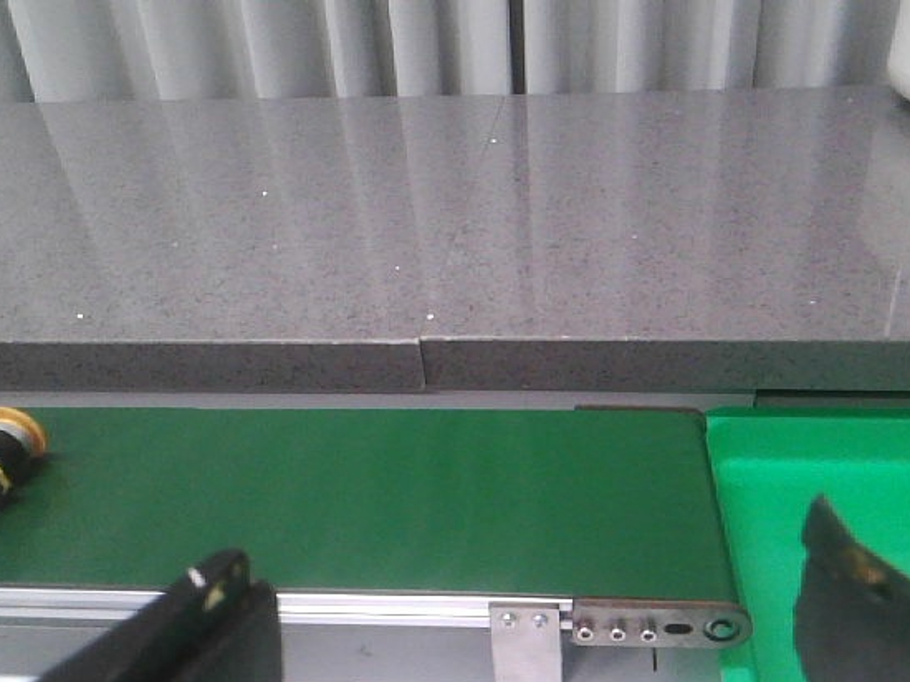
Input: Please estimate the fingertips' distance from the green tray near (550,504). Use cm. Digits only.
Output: 31.9
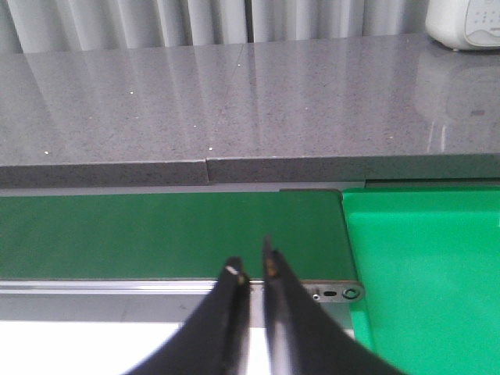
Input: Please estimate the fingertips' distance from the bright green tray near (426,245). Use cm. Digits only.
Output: 45.0
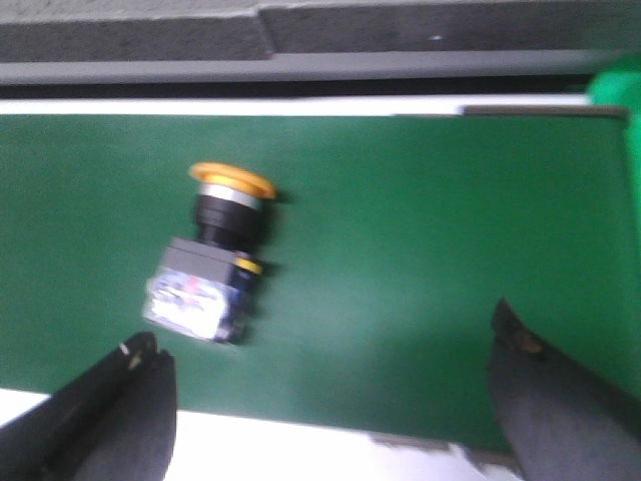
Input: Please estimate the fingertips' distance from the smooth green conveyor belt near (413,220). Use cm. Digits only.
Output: 12.8
